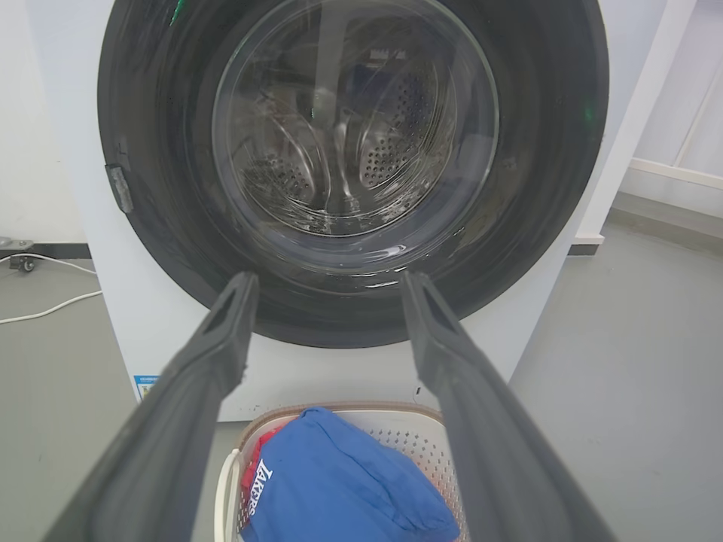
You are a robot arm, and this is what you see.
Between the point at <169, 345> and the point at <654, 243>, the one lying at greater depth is the point at <654, 243>.
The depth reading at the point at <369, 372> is 581 millimetres.
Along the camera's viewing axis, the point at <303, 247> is 473 millimetres out.
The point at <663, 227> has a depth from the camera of 1549 millimetres.
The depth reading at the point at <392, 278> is 467 millimetres.
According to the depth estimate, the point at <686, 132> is 1554 millimetres from the camera.
